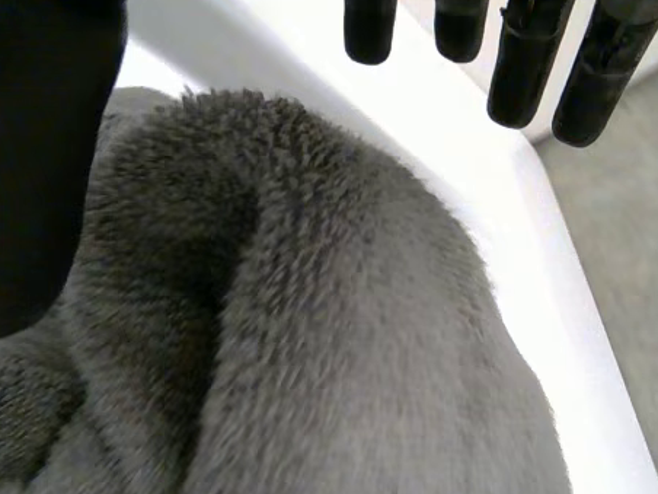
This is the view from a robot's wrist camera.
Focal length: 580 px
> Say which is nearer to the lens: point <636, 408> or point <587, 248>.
point <636, 408>
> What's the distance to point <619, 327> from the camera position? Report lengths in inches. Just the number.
27.5
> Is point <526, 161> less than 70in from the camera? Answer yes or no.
Yes
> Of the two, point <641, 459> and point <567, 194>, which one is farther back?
point <567, 194>
